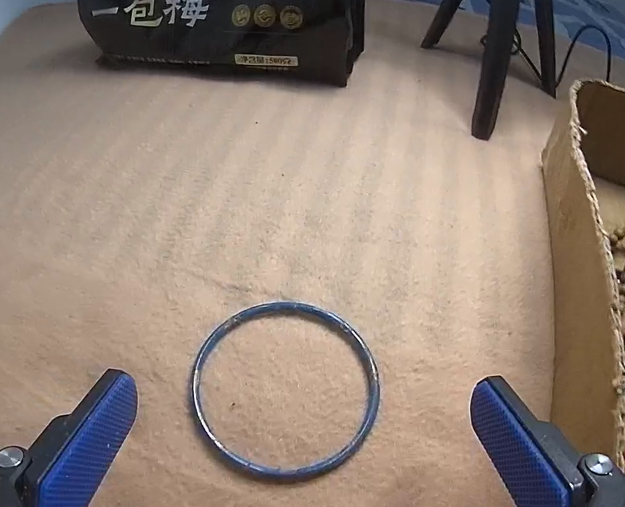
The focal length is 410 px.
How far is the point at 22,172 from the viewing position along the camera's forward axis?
8.74 inches

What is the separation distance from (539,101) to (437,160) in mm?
141

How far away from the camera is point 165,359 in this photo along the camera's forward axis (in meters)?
0.151

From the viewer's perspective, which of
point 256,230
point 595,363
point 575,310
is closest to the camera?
point 595,363

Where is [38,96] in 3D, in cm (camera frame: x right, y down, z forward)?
(-24.2, -14.0, 28.2)

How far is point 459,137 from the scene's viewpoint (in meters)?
0.238

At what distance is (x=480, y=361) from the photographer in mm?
150

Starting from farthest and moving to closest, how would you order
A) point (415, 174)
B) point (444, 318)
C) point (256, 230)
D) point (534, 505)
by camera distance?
point (415, 174)
point (256, 230)
point (444, 318)
point (534, 505)

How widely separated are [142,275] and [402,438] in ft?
0.427

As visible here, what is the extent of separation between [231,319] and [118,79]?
246mm

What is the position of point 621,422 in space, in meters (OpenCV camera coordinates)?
(0.079, 0.043, 0.075)

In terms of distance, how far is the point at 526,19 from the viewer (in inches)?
16.60

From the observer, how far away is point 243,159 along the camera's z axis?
0.724ft

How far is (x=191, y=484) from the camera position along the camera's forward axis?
122 millimetres

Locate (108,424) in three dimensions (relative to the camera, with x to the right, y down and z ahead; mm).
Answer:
(-52, 44, 88)

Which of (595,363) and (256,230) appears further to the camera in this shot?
(256,230)

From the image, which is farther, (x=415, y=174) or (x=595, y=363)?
(x=415, y=174)

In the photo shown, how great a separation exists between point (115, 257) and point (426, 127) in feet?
0.640

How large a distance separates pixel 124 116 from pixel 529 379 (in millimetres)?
286

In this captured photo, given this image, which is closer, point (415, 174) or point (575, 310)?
point (575, 310)

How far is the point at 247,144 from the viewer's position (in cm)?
22.8

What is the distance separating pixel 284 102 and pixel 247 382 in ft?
0.603

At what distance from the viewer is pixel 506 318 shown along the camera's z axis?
16.1 cm
